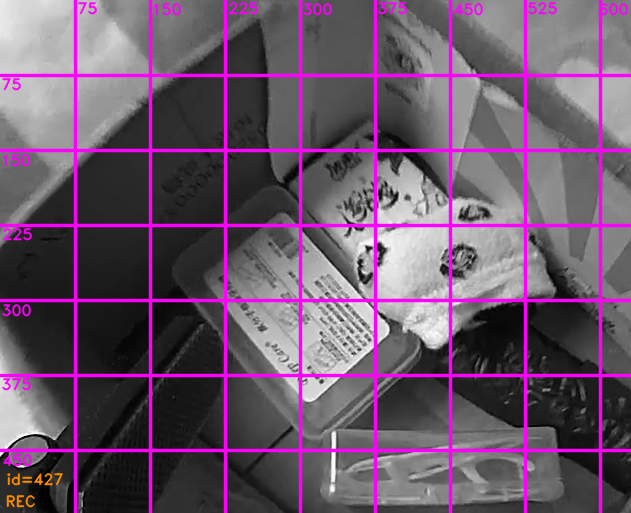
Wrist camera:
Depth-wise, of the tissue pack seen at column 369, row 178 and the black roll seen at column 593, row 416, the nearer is the black roll.
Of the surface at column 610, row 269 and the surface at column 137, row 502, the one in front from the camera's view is the surface at column 137, row 502.
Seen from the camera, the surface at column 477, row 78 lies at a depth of 18.1 centimetres.
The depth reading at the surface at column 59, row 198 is 17.8 centimetres.
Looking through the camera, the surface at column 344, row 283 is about 22.5 centimetres away.
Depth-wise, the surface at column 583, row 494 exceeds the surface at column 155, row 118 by 3.6 centimetres.
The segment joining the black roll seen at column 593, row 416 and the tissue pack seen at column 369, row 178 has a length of 12.9 centimetres.
